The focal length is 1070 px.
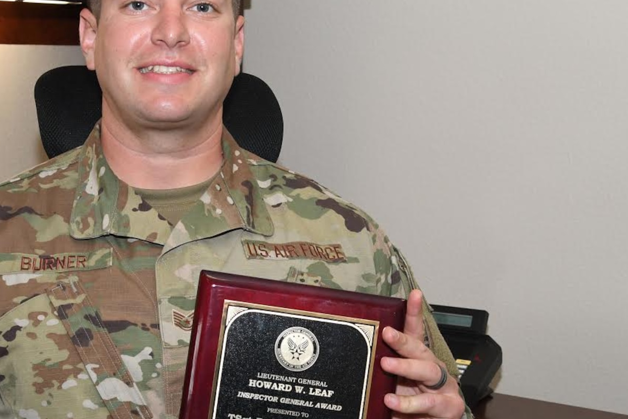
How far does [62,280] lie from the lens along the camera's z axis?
1.39m

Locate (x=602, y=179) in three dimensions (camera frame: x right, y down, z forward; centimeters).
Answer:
(58, -6, 221)

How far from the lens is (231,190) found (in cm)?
149

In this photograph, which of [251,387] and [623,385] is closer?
[251,387]

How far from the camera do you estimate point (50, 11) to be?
244cm

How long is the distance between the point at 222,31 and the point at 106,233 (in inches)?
12.7

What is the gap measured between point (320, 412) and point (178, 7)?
0.59 m

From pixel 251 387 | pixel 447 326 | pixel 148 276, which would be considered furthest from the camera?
pixel 447 326

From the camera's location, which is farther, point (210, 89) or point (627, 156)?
point (627, 156)

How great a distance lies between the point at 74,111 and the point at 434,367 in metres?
0.75

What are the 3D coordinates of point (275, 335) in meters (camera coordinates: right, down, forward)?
(-0.04, 0.14, 1.20)

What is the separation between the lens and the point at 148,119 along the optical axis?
141 cm

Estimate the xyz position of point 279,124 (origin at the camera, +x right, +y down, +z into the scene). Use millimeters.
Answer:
(-58, -143, 1795)

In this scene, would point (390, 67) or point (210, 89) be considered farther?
point (390, 67)

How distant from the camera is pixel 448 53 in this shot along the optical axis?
2377 millimetres

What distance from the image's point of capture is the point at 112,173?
1.48 metres

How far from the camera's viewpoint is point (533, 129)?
228cm

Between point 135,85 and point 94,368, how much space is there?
38 cm

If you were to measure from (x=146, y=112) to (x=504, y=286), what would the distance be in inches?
46.2

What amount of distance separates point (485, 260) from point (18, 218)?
4.01 feet

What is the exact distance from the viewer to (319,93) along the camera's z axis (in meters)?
2.58

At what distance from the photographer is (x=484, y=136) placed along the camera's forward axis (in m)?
2.34

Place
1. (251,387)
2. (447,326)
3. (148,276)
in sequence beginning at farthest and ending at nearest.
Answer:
(447,326) → (148,276) → (251,387)
